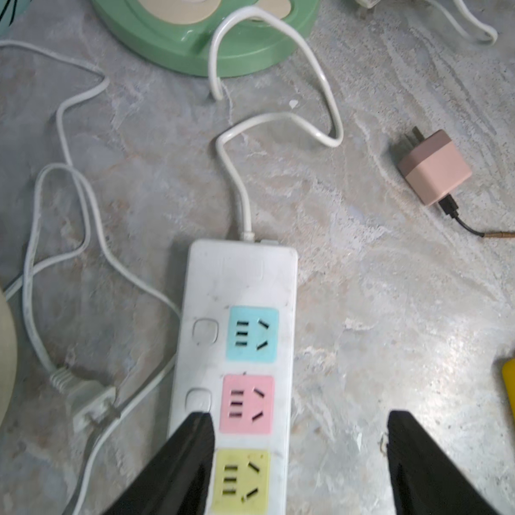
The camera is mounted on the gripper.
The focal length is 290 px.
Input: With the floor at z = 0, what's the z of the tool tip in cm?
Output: I'd estimate 13.1 centimeters.
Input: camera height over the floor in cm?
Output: The camera is at 23.3 centimeters.
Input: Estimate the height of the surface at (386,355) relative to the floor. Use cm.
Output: Its height is 0.0 centimeters.
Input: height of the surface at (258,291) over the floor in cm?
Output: Its height is 2.9 centimeters.
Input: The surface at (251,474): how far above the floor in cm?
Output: Its height is 3.0 centimeters.
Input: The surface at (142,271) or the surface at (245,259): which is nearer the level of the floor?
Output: The surface at (142,271) is lower.
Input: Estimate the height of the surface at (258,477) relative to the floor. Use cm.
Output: It's 3.0 centimeters up.
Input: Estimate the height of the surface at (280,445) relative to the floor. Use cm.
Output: Its height is 3.0 centimeters.
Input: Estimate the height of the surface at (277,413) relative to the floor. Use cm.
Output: Its height is 3.0 centimeters.
